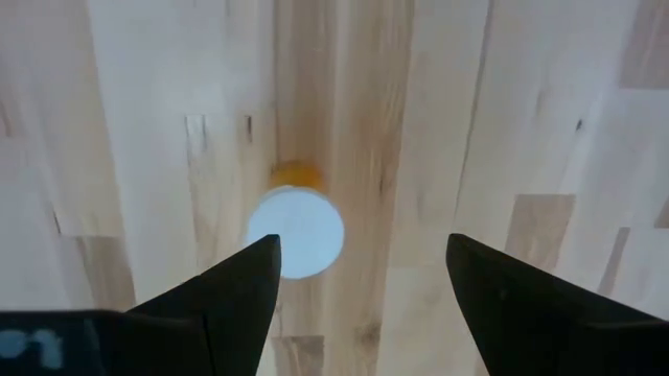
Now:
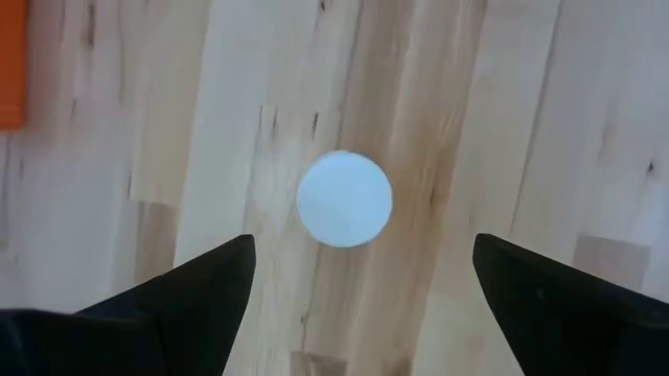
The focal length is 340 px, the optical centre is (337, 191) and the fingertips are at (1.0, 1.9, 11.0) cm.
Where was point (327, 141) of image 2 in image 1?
[266, 141]
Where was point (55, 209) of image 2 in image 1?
out of view
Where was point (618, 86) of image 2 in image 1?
[553, 47]
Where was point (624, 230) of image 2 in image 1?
[554, 184]
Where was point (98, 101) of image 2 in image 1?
out of view
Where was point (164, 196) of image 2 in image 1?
[103, 229]
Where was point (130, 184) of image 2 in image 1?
[57, 220]
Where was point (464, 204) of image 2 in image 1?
[412, 186]
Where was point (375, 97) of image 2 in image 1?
[310, 88]
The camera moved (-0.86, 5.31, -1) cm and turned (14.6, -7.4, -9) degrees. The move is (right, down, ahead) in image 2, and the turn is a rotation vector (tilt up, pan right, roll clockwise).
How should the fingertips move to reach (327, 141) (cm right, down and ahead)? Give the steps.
Match in image 1: (266, 141)
Lens distortion: small
Corrected for the turn = (266, 141) rotated by (-14.6, 7.4, 9) degrees = (313, 221)
Disparity in y = 221 - 141 = 80 px
Pixels from centre = 221 - 191 = 30 px
Depth = (focal length · move down - pixels from centre · move ahead) / disparity = (340 · 5.31 - 30 · (-1)) / 80 = (1805.4 - (-30)) / 80 = 1835.4 / 80 = 22.9 cm
Right of the camera = (x - centre x) · depth / focal length = (327 - 337) · 22.9 / 340 = -0.7 cm
Down from the camera = (y - centre y) · depth / focal length = (141 - 191) · 22.9 / 340 = -3.4 cm
From the fingertips = (right, down, depth) - fingertips = (-0.7, -3.4, 22.9) - (1.0, 1.9, 11.0) = (-1.7, -5.3, 11.9) cm
Is that point where the fingertips would close? no
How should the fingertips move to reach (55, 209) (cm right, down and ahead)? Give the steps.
Match in image 1: out of view, so can't triangulate
Depth by eye ≈ 23.4 cm
Right of the camera ≈ -19.7 cm
Down from the camera ≈ 1.3 cm
From the fingertips = (right, down, depth) - fingertips = (-19.7, 1.3, 23.4) - (1.0, 1.9, 11.0) = (-20.7, -0.6, 12.4) cm
Is that point where the fingertips would close? no
